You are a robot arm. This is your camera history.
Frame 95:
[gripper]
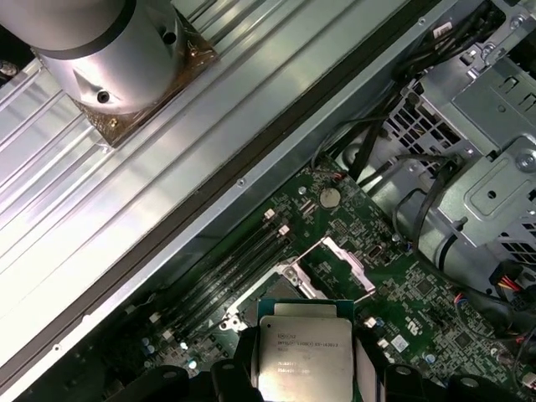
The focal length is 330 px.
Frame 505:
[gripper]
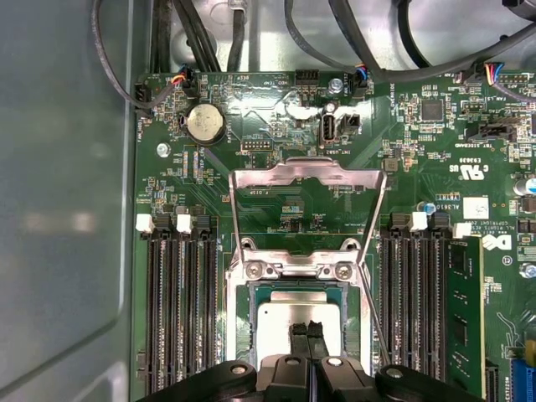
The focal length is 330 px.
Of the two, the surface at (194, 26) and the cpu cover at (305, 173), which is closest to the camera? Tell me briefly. The cpu cover at (305, 173) is closer.
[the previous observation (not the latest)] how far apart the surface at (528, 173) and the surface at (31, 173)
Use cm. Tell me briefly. It comes to 48.3 centimetres.
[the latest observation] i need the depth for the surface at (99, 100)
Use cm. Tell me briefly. The depth is 15.2 centimetres.
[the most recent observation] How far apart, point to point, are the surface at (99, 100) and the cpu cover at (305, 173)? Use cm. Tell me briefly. It's about 10.2 centimetres.
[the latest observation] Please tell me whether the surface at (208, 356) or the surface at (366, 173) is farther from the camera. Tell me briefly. That's the surface at (208, 356).
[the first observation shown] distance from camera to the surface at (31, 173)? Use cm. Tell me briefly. 38.0 centimetres or so.
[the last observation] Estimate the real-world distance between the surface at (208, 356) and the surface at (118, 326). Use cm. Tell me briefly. 4.9 centimetres or so.
